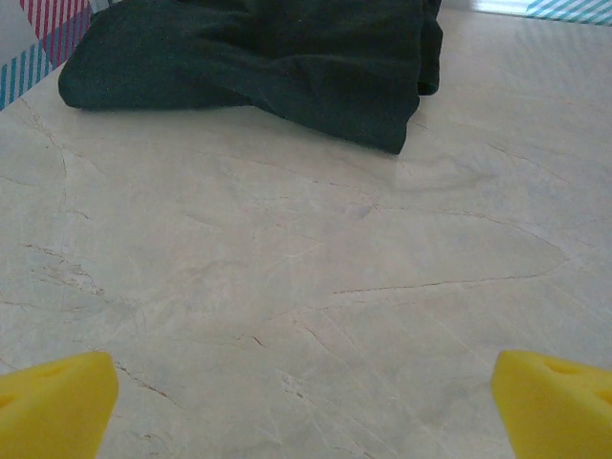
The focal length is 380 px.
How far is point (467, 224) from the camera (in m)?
0.196
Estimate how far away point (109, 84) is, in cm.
23.9
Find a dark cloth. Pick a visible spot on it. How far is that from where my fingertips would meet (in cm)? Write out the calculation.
Where the fingertips would meet: pixel (303, 372), depth ≈ 9.3 cm
Dark cloth: pixel (340, 67), depth ≈ 22.1 cm
Ahead = object depth - fingertip depth = 22.1 - 9.3 = 12.8 cm
Right of the fingertips ≈ 2.3 cm
Down from the fingertips ≈ -13.2 cm
Distance = sqrt(ahead^2 + right^2 + down^2) = sqrt(12.8^2 + 2.3^2 + (-13.2)^2) = 18.5 cm
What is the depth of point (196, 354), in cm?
15.2
